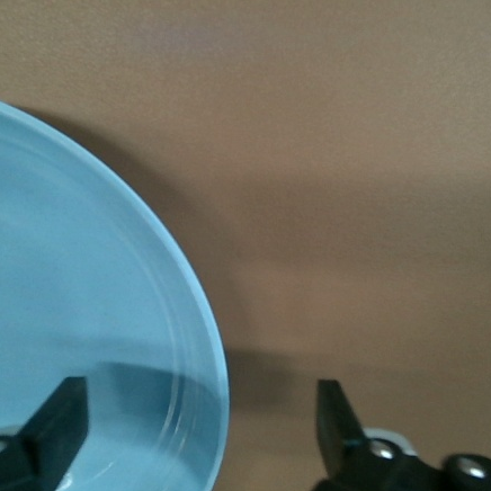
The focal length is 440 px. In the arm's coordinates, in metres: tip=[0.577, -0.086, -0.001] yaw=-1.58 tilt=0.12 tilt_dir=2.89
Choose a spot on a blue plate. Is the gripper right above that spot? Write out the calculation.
Blue plate: pixel (25, 273)
Spot straight below the gripper: (206, 393)
Error right in the picture ~ -0.062 m
Error up in the picture ~ 0.048 m
Picture right, in the arm's axes = (cos(yaw), sin(yaw)) = (cos(-1.58), sin(-1.58)) = (-0.009, -1.000)
Picture up, in the arm's axes = (-sin(yaw), cos(yaw)) = (1.000, -0.009)
Move = error right * picture right + error up * picture up = -0.062 * (-0.009, -1.000) + 0.048 * (1.000, -0.009) = (0.049, 0.062) m
Target = tip + move = (0.577, -0.086) + (0.049, 0.062) = (0.626, -0.024) m
Length of the move = sqrt(0.049**2 + 0.062**2) = 0.079 m
Lined up (within 0.02 m)? 0.079 >= 0.02, so no
